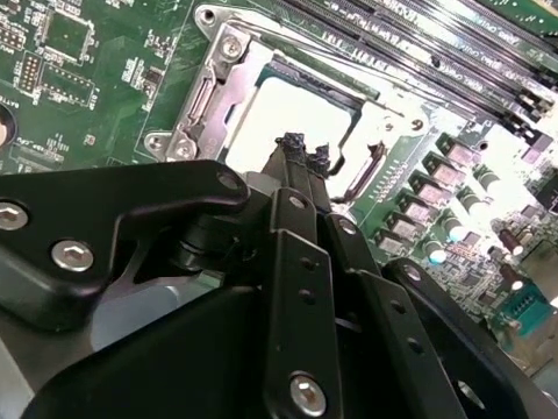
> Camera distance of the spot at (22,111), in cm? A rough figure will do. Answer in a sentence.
The spot at (22,111) has a depth from the camera of 18 cm.
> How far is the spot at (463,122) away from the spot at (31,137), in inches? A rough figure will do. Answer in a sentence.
A string stretched from the spot at (463,122) to the spot at (31,137) would measure 7 in.
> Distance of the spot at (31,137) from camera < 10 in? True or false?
true
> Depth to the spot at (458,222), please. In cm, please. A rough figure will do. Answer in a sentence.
The spot at (458,222) lies at roughly 21 cm from the camera.
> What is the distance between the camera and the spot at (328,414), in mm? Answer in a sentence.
In camera coordinates, the spot at (328,414) has a depth of 62 mm.
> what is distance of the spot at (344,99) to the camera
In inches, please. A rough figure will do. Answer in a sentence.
The estimated depth of the spot at (344,99) from the camera is 7 in.
